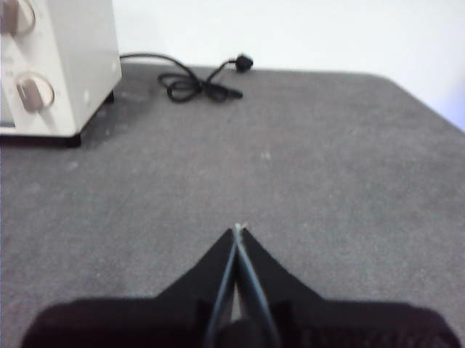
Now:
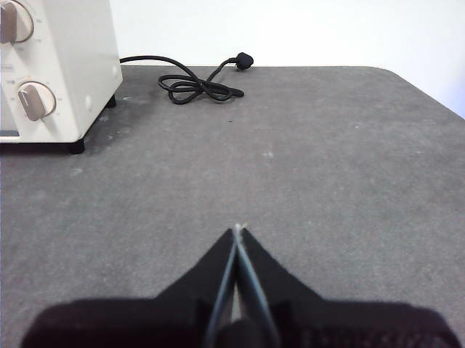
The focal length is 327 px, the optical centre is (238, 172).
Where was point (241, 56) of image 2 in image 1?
[241, 57]
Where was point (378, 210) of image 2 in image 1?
[373, 215]
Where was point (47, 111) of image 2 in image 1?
[45, 104]
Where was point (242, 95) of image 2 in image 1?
[241, 96]
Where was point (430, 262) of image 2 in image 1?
[423, 267]
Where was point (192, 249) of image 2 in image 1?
[187, 248]
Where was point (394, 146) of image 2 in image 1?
[390, 152]
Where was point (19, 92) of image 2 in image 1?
[18, 85]
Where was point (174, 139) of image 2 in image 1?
[172, 137]
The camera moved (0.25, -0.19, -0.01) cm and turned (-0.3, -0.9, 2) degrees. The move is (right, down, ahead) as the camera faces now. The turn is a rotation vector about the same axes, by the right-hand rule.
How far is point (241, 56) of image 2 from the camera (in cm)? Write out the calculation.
In image 1: (241, 57)
Lens distortion: small
With the camera's turn undone = (241, 57) rotated by (0.3, 0.9, -2) degrees = (242, 55)
Disparity in x = 242 - 241 = 1 px, too small to triangulate
Depth ≈ 68.8 cm
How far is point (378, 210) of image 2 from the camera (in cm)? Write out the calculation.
In image 1: (373, 215)
Lens distortion: small
With the camera's turn undone = (373, 215) rotated by (0.3, 0.9, -2) degrees = (380, 209)
Disparity in x = 380 - 378 = 2 px, too small to triangulate
Depth ≈ 33.2 cm
